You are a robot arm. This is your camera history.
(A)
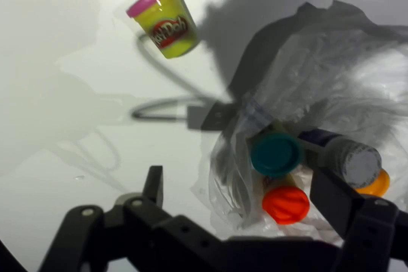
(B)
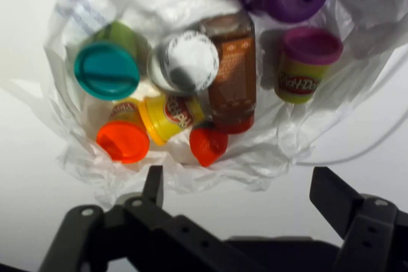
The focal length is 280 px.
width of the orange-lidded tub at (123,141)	5 centimeters
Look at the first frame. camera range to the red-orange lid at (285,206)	31 centimeters
